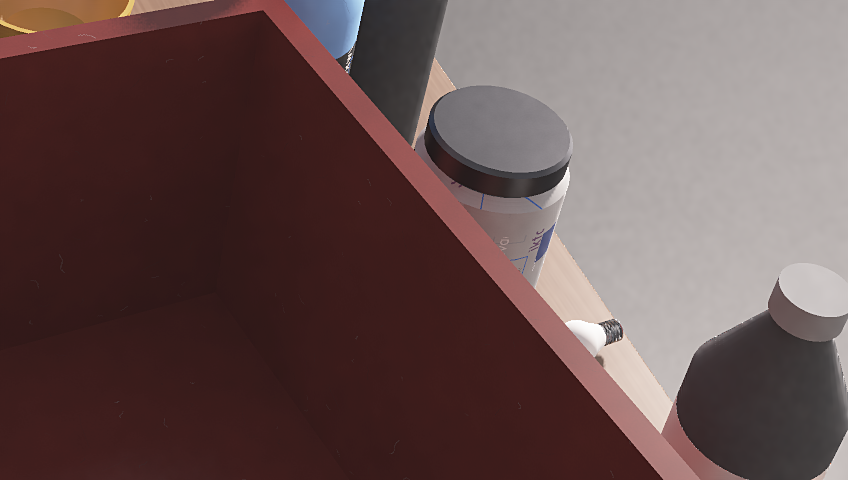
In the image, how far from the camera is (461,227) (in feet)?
2.32

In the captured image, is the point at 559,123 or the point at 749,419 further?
the point at 559,123

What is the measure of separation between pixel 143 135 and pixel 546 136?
0.18 meters

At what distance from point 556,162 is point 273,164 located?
127 mm

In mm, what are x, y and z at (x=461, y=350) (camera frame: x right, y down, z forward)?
(15, 43, 717)

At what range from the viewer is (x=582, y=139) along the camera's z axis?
8.062 ft

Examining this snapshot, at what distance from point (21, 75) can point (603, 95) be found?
6.089 ft

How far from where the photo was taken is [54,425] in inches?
31.97

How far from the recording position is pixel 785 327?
697mm

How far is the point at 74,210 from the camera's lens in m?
0.81

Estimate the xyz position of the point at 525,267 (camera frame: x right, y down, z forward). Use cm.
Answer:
(4.7, 1.3, 85.9)

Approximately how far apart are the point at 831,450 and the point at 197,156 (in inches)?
12.07

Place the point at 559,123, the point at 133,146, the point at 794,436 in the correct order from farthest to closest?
the point at 559,123
the point at 133,146
the point at 794,436

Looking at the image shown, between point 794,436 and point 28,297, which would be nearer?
point 794,436

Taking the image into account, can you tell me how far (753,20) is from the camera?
2.77 meters

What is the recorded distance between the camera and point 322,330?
2.661ft

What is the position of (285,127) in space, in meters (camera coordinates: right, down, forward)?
(-0.060, -0.049, 0.797)

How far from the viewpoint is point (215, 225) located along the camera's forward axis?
86.4cm

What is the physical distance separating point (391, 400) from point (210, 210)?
0.14 metres

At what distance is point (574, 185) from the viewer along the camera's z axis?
237.8 cm

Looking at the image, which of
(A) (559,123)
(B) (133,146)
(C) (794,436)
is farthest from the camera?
(A) (559,123)

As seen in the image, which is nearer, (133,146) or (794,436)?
(794,436)

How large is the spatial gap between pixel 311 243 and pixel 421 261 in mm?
89
